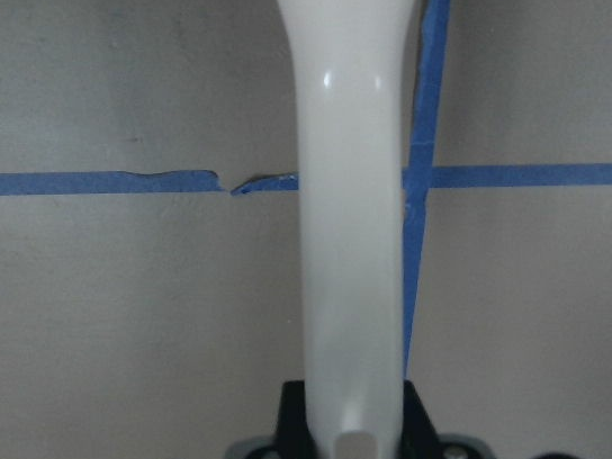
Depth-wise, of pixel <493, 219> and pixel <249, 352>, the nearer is pixel <493, 219>.
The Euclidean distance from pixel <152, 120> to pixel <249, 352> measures 12.7 centimeters.
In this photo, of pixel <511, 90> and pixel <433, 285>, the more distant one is pixel <433, 285>.
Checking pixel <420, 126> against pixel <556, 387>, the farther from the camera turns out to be pixel <556, 387>.
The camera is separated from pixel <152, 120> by 20.6 centimeters.
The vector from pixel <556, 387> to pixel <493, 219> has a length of 11.8 centimeters.
